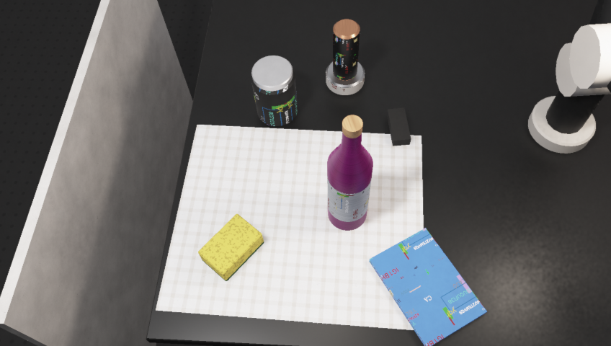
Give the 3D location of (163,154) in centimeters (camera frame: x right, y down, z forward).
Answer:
(-42.5, -5.5, 164.3)

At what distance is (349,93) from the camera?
1201mm

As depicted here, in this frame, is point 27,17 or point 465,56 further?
point 27,17

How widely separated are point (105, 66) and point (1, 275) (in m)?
0.938

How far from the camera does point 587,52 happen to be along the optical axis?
2.686 feet

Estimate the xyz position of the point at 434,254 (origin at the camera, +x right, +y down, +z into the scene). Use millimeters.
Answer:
(235, 150, 1007)

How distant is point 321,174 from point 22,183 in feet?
4.292

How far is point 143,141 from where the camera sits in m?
1.473

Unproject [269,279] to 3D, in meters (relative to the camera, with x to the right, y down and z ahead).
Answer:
(-0.067, 0.194, 1.007)

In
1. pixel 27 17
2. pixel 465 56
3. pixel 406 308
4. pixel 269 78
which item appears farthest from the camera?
pixel 27 17

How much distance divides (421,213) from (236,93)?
19.07 inches

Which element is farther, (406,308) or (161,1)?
(161,1)

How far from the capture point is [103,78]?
1.217 metres

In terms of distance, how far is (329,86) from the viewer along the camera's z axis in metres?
1.207

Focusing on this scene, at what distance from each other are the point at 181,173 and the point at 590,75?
76.0 centimetres

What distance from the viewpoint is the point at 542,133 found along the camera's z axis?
1102mm

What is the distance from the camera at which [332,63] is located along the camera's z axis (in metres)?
1.212

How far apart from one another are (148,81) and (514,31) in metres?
0.945

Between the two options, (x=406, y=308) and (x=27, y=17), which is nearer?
(x=406, y=308)

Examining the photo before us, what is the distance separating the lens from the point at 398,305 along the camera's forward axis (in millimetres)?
972

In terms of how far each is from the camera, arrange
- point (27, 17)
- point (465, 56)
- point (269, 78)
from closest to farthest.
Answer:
point (269, 78), point (465, 56), point (27, 17)

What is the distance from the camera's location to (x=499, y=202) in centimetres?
106.7

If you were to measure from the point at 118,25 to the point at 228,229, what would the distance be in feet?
1.985
